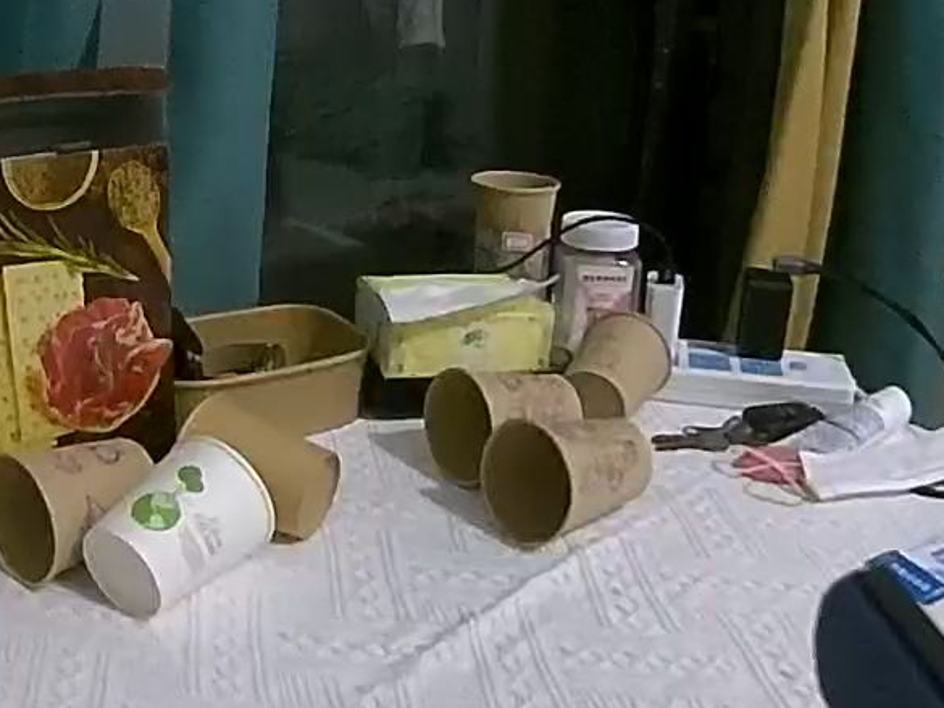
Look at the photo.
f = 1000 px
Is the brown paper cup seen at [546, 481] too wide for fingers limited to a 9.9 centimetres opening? No
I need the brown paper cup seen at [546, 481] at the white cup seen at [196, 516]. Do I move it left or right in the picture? Left
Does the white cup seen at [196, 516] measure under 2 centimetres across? No
